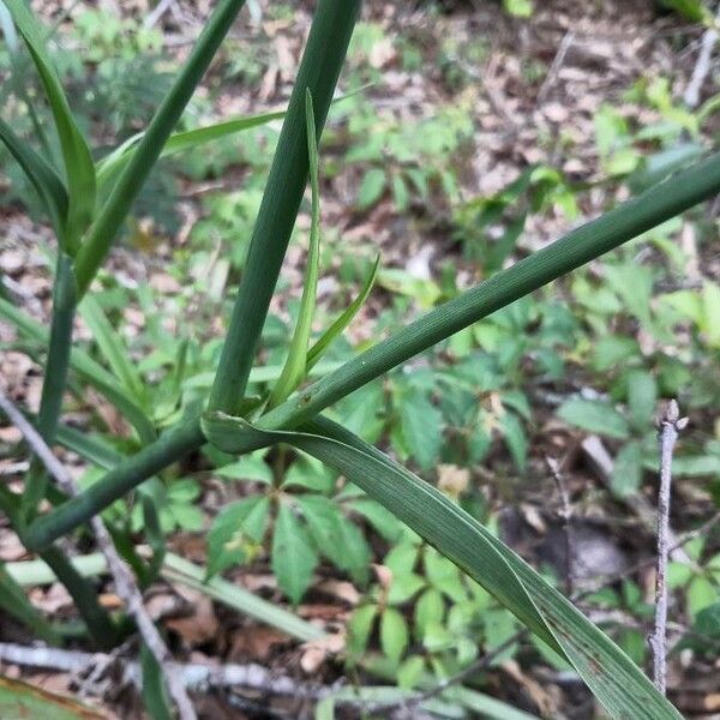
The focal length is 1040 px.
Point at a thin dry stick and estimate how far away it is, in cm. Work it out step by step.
Pixel: (664, 544)
Endpoints: (659, 690), (671, 400)
Apparent span = sqrt((671 - 659)**2 + (690 - 400)**2) = 290 px
Actual span ~ 14.0 cm
Distance from the camera = focal length * actual span / apparent span = 1040 * 14.0 / 290 = 50.2 cm
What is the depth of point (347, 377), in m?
0.440
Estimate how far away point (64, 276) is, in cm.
57.9
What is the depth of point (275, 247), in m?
0.455
